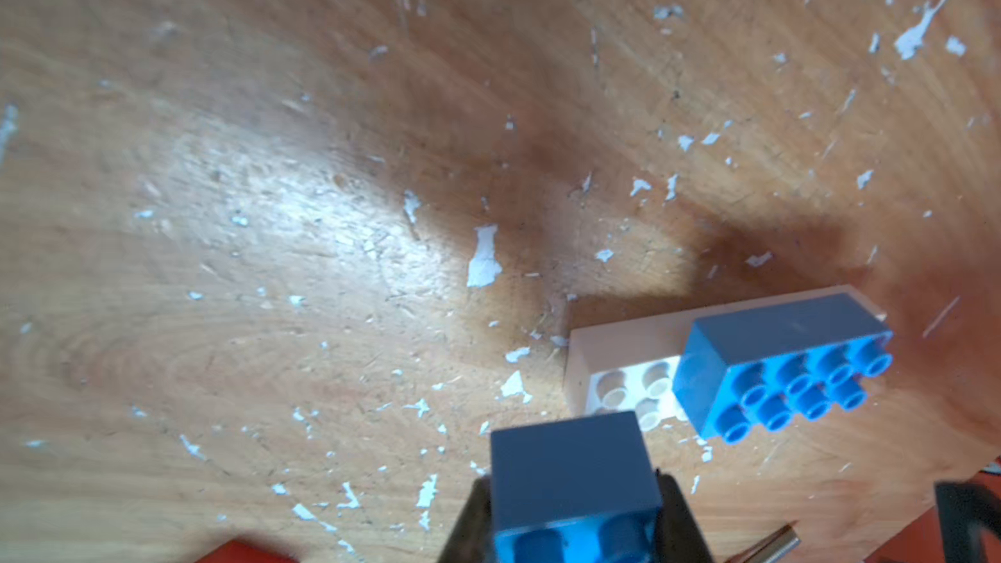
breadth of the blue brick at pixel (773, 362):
0.03 m
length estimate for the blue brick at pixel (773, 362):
0.07 m
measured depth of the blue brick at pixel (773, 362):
0.12 m
